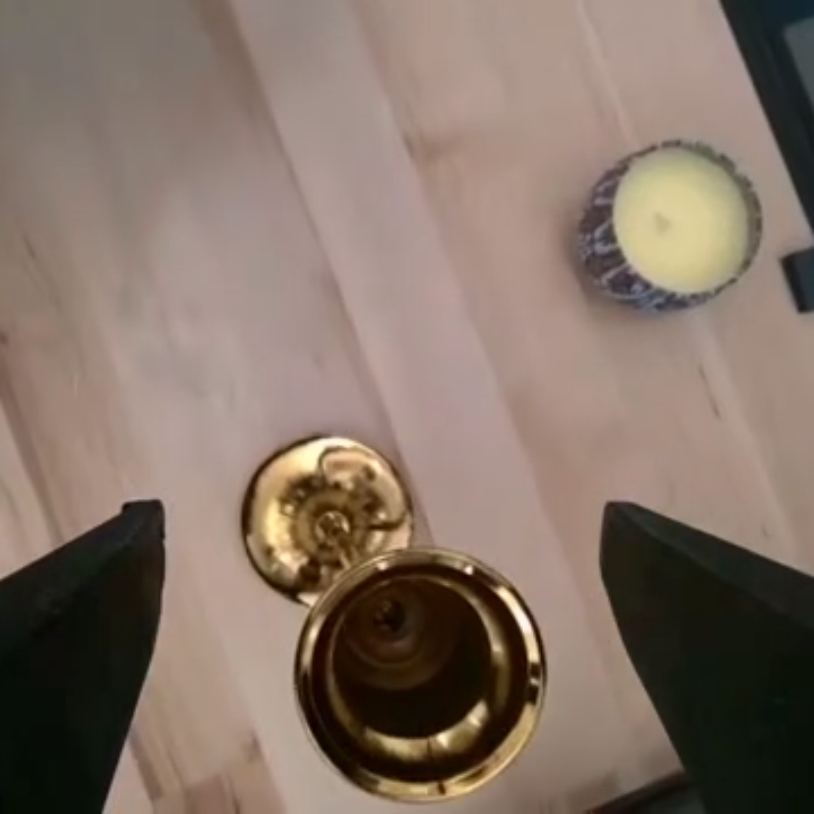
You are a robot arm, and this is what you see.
Gripper needs to face the candle at <672, 215>. What's the shift across and up/down in cm? right 11.9 centimeters; up 3.2 centimeters
I want to know how far the candle at <672, 215> is from the camera. (Unit: cm) approx. 27.3 centimeters
